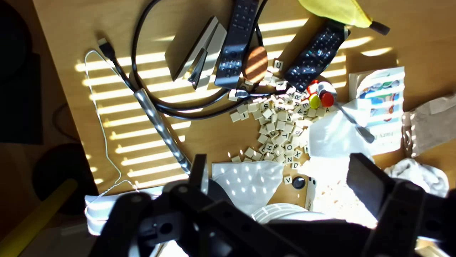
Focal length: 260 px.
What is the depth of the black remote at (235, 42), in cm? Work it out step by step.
True size ≈ 4.6 cm
Opposite edges: (225, 39), (248, 46)
Apparent size = √((248 - 225)² + (46 - 39)²) = 24 px
Depth = focal length · true size / apparent size = 260 · 4.6 / 24 = 49.8 cm
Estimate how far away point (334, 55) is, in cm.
54.9
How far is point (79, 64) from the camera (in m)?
0.479
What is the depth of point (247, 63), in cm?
51.0
